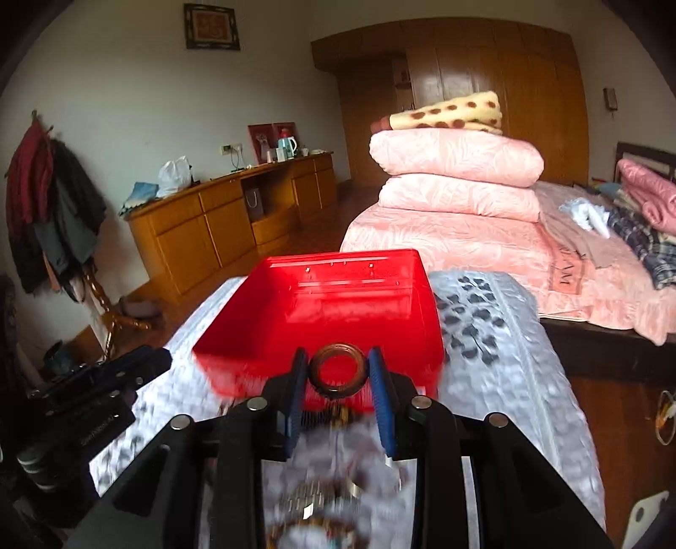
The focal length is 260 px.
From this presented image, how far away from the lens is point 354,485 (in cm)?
16.7

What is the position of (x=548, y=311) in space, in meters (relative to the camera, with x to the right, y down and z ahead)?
(0.644, 0.073, 0.602)

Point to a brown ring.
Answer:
[337,372]

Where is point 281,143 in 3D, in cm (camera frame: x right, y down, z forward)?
(-54.3, -137.7, 216.9)

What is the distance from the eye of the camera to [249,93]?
2040 mm

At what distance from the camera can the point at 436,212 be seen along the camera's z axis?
0.877 metres

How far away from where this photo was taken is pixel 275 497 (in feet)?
0.529

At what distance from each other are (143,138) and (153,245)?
92.2 cm

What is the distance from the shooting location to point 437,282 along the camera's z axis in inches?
15.99

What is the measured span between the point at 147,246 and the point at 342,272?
5.212 feet

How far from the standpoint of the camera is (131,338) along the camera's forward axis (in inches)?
47.08

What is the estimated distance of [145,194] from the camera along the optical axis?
4.269ft

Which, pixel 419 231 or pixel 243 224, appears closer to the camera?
pixel 419 231

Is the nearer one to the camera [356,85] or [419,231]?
[419,231]

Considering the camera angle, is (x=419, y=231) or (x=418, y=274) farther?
(x=419, y=231)

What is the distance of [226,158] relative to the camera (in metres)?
2.042

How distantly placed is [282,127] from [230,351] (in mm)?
3024

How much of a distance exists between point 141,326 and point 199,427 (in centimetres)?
159.7
